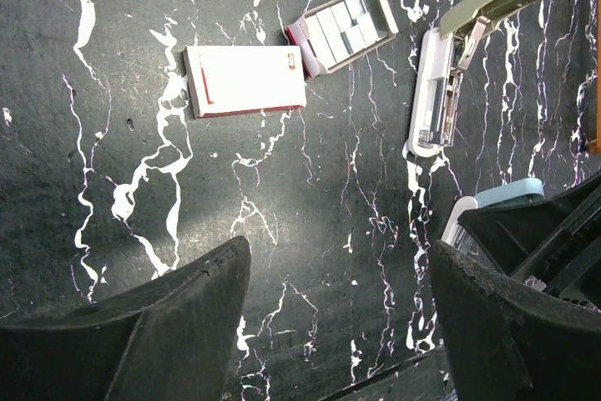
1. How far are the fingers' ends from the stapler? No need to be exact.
About 8 inches straight-line.
